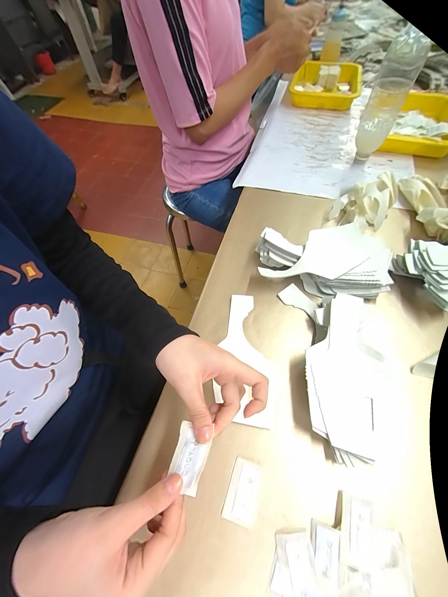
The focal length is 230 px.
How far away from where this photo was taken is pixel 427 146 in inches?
19.25

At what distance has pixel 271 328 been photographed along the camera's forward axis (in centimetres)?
35.1

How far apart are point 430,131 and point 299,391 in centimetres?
66.3

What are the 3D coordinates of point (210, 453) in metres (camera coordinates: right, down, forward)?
(-0.016, 0.187, 0.276)

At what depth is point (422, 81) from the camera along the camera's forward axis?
0.60m

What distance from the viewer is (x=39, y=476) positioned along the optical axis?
0.27 m

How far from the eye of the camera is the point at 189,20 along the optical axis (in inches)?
16.60

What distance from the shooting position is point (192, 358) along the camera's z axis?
0.729 ft

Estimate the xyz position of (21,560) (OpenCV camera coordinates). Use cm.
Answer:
(-14.3, 18.5, 16.1)

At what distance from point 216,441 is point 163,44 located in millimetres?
689

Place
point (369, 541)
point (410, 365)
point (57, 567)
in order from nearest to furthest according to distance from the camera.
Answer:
point (57, 567)
point (369, 541)
point (410, 365)

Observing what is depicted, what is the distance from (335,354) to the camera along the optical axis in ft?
0.95

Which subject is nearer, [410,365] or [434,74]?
[410,365]

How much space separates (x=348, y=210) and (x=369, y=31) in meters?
0.82

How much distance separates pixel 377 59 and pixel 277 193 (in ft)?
1.84

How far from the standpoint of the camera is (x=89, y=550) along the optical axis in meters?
0.16

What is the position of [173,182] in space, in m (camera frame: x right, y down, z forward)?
(-0.156, -0.359, 0.711)

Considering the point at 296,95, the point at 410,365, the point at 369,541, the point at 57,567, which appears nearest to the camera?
the point at 57,567

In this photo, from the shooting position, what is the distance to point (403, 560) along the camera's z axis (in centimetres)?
21.5

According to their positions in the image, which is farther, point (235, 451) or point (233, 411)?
point (235, 451)

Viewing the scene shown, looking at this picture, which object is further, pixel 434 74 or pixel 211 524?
pixel 434 74

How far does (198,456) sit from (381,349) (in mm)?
265

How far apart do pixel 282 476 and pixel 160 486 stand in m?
0.14
